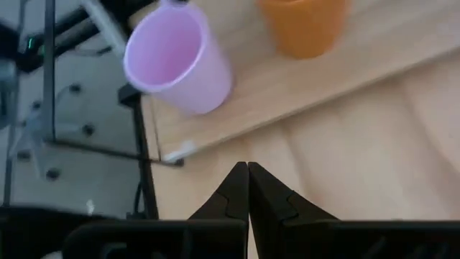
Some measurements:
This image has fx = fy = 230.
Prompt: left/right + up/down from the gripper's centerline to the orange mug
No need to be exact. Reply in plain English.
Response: Approximately 0.05 m to the right and 0.07 m up.

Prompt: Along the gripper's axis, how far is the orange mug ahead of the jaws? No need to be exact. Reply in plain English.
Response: Approximately 0.11 m.

